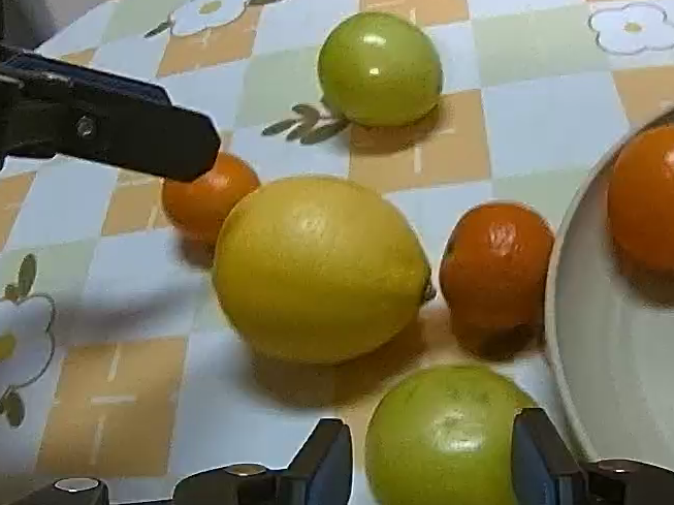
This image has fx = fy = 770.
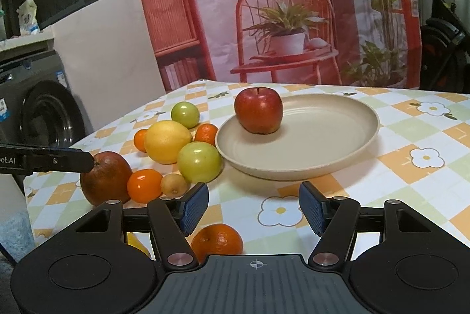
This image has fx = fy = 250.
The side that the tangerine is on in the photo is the left.
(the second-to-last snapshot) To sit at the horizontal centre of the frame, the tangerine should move left.
